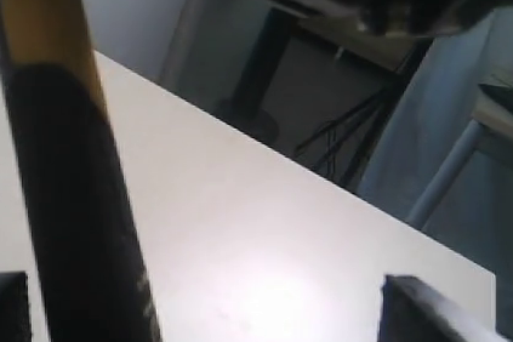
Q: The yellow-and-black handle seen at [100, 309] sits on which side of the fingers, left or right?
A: Left.
